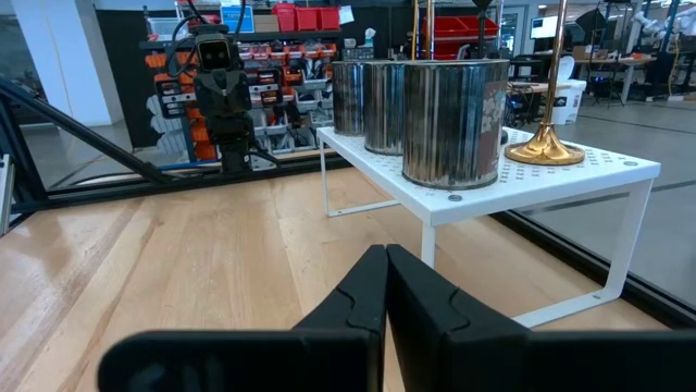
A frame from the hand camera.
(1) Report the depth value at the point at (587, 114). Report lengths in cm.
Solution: Around 502.5 centimetres.
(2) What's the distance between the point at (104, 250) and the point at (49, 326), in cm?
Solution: roughly 15.5 centimetres
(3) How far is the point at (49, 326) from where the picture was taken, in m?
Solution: Close to 0.350 metres.
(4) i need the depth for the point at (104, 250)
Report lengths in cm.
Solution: Roughly 48.9 centimetres.
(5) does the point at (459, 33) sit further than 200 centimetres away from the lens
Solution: Yes
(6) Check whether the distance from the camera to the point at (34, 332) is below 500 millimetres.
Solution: Yes
